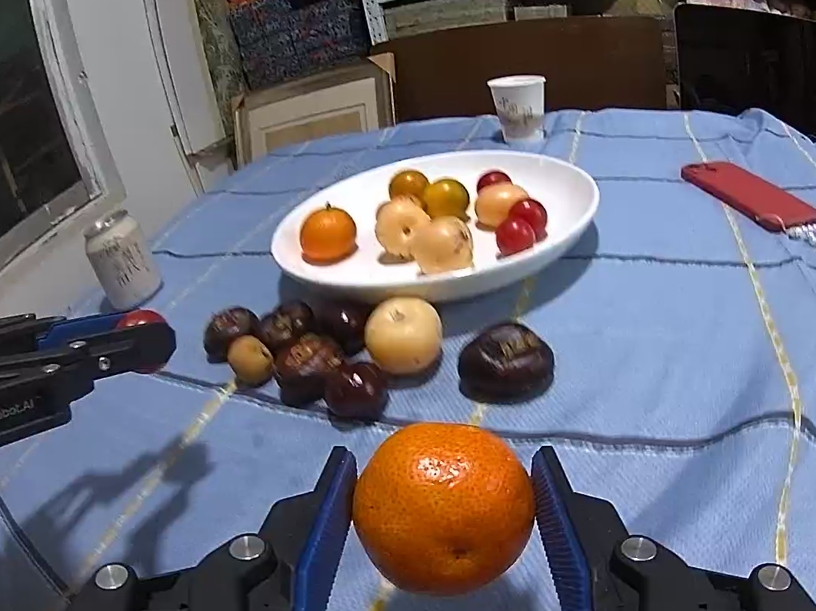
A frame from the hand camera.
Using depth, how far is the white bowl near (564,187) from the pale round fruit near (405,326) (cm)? Around 21.2 cm
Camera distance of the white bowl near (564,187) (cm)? Around 37.2 cm
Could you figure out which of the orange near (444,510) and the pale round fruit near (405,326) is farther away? The pale round fruit
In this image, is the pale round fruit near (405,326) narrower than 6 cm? Yes
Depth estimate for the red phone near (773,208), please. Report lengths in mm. Around 329 mm
